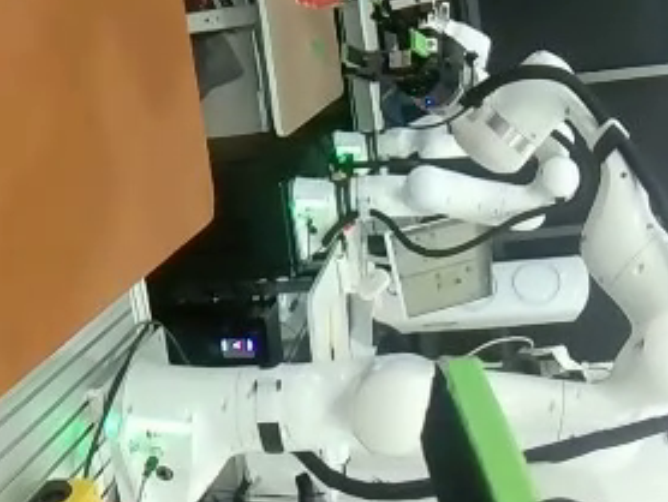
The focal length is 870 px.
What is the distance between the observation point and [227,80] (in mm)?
2464

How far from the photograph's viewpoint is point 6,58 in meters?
0.659

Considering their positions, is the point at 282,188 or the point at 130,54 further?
the point at 282,188

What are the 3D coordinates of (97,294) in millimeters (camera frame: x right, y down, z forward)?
(-223, 43, 807)

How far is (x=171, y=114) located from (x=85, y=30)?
25.6 centimetres

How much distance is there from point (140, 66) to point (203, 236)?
141.6cm

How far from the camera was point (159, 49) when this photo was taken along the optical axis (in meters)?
1.032

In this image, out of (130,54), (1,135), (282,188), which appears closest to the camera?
(1,135)

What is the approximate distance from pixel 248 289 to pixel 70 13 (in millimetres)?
1555

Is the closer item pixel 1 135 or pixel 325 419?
pixel 1 135

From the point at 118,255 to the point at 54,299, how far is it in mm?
152

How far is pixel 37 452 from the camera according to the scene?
833 millimetres

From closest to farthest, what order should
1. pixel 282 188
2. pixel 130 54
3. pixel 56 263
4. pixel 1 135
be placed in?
pixel 1 135 < pixel 56 263 < pixel 130 54 < pixel 282 188

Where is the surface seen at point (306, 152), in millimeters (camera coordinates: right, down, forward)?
(-74, -269, 2391)

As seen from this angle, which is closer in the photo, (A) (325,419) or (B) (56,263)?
(B) (56,263)

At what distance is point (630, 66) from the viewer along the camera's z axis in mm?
4459

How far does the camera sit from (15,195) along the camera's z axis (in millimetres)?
666

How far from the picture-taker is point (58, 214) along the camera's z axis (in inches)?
29.20

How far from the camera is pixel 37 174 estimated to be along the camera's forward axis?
0.705 m

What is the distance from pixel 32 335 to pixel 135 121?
1.116 ft

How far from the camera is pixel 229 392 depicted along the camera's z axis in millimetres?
1048

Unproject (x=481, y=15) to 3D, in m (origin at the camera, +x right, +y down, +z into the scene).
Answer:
(0.829, -1.252, 4.597)

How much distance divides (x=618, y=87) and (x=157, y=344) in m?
3.901
